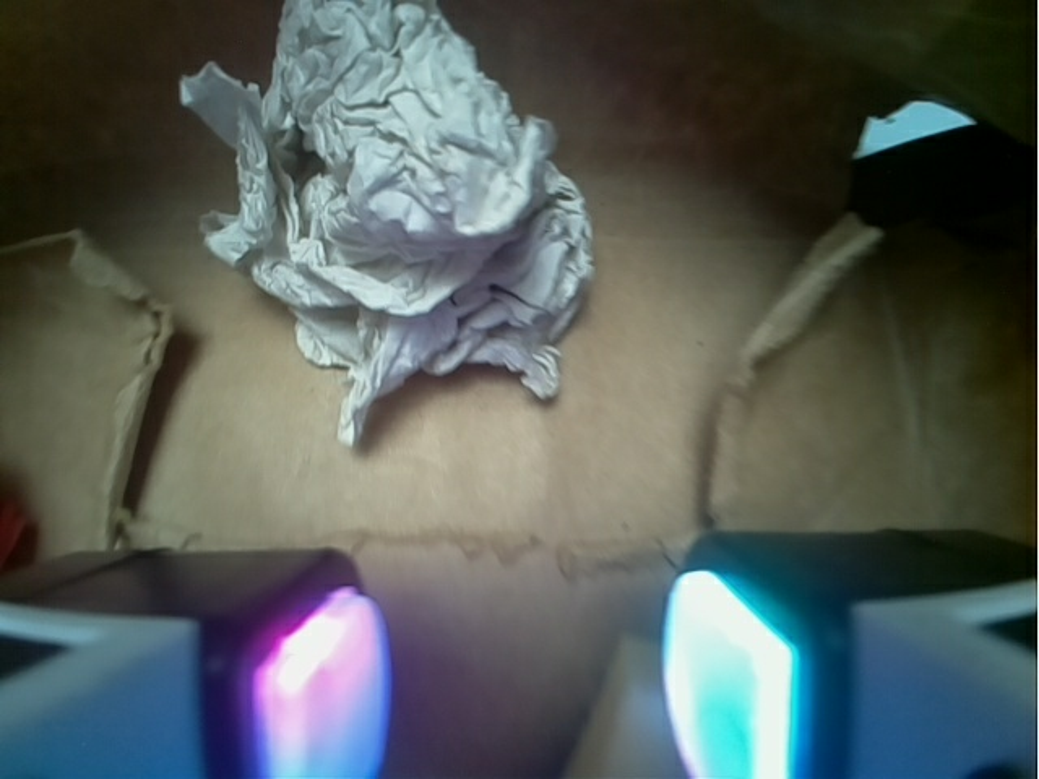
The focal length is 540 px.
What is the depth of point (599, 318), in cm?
10.8
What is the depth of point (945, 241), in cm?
9.9
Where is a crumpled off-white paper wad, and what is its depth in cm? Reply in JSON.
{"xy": [408, 195], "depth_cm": 6.7}
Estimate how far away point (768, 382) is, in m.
0.104
